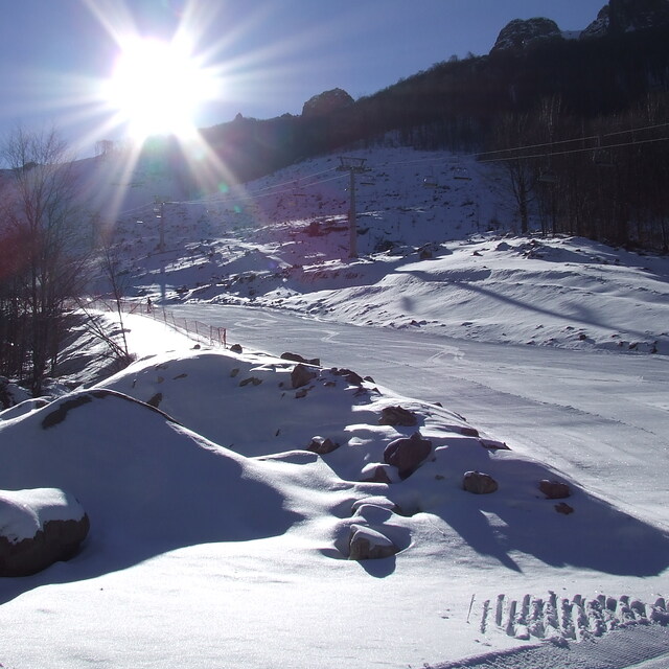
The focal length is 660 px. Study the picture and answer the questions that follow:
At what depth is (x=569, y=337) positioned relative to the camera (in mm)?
20297

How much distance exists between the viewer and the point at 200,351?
12.5m

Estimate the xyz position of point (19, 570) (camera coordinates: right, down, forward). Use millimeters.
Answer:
(-2162, 1617, 4543)

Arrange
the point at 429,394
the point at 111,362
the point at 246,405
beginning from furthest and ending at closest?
the point at 111,362 → the point at 429,394 → the point at 246,405

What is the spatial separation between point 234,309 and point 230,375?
2511 centimetres

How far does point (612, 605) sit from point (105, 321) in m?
28.4

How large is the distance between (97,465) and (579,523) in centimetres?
449

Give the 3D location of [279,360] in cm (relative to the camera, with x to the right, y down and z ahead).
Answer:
(-100, 47, 1206)

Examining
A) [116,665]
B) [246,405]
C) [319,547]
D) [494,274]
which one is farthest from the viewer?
[494,274]

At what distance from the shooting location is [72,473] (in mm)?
6367

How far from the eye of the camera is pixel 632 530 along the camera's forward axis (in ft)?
18.2

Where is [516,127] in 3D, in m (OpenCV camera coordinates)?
(12.16, -13.83, 44.16)

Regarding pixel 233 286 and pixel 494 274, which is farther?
pixel 233 286

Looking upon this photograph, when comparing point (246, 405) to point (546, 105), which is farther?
point (546, 105)

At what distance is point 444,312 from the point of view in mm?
27344

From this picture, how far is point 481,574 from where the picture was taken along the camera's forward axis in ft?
15.8

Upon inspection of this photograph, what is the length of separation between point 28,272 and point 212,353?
40.6ft

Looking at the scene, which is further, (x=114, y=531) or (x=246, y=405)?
(x=246, y=405)

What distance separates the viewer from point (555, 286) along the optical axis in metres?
25.8

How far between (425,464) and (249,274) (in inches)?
1604

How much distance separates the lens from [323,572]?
4770 mm

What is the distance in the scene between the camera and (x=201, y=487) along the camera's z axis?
6230 millimetres

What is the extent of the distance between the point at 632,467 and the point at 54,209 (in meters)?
18.5
